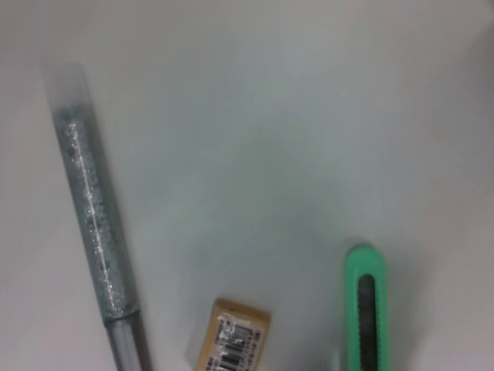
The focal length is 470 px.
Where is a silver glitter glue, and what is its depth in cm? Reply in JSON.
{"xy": [92, 216], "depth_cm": 17.4}
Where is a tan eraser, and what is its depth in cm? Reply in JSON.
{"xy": [235, 340], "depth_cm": 17.1}
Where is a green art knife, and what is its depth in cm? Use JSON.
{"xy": [365, 309], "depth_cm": 16.8}
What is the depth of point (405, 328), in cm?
17.9
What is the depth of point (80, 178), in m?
0.175
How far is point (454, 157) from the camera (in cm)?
17.7
